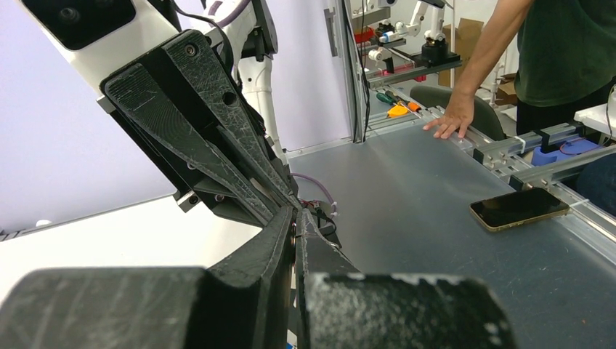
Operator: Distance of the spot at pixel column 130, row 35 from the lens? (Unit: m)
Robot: Approximately 0.163 m
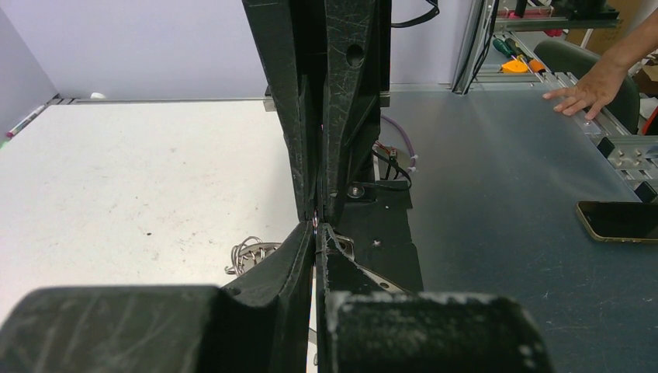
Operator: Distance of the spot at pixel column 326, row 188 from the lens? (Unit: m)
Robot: Approximately 0.157 m
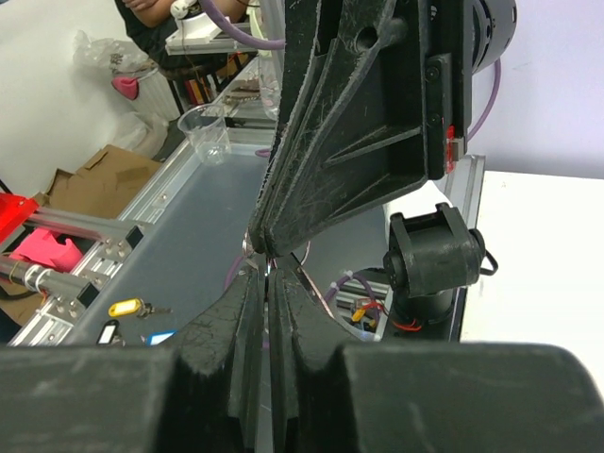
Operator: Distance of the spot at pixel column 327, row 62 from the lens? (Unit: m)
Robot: Approximately 0.150 m
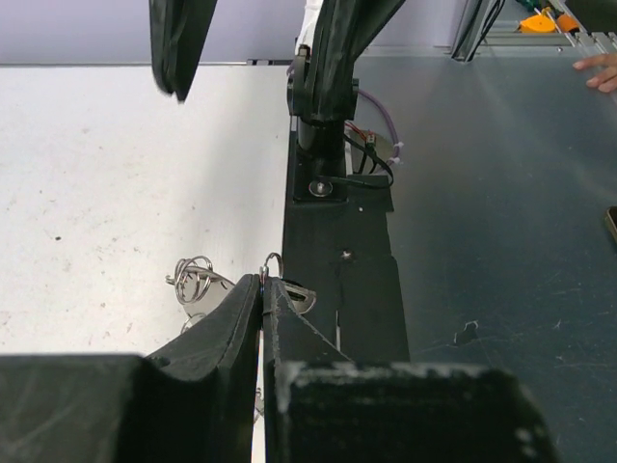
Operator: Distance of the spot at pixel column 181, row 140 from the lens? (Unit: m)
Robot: Approximately 0.613 m
